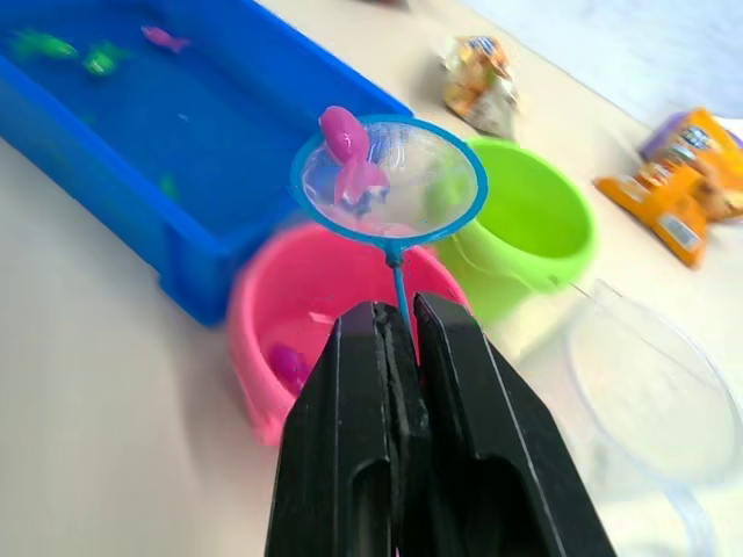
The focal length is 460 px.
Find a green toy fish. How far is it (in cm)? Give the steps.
Pixel: (101, 63)
Endpoints: (94, 46), (115, 69)
Apparent span = sqrt((115 - 94)^2 + (69 - 46)^2) = 31 px
Physical span: about 2.4 cm
Distance from the camera = focal length * physical span / apparent span = 460 * 2.4 / 31 = 35.6 cm
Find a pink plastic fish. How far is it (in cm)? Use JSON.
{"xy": [156, 35], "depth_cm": 37.9}
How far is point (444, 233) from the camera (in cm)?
15.8
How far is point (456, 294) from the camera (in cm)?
24.0
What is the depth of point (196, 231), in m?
0.219
